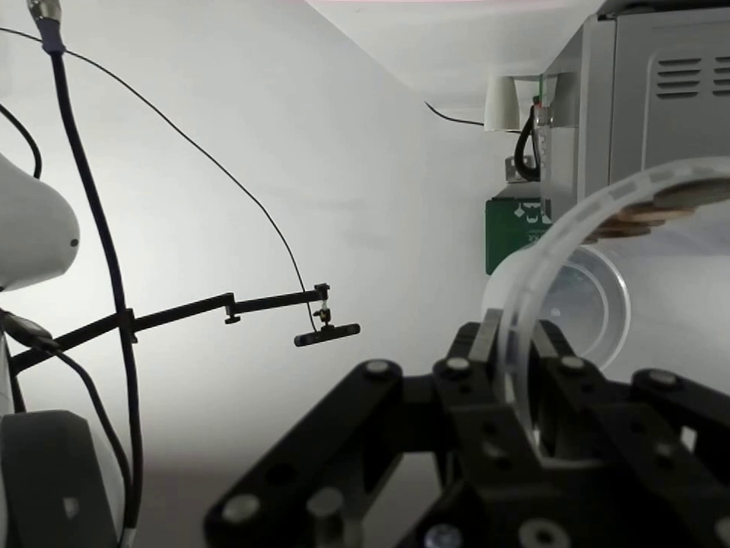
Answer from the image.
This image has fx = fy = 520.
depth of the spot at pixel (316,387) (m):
2.1
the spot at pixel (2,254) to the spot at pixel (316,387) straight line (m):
1.7
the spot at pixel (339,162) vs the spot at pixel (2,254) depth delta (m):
1.4
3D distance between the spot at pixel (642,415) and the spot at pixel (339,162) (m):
1.9
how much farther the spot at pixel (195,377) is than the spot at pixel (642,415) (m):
2.0
